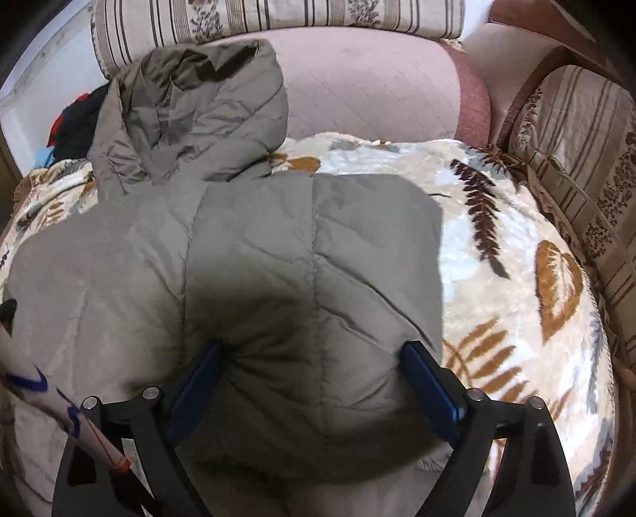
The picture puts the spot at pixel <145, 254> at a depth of 11.5 centimeters.
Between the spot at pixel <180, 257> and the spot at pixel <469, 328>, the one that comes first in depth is the spot at pixel <180, 257>.
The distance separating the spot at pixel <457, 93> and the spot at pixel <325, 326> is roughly 45.3 centimeters.
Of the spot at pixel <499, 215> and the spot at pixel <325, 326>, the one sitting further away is the spot at pixel <499, 215>.
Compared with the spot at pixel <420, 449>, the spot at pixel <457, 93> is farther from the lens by 20.2 centimeters.
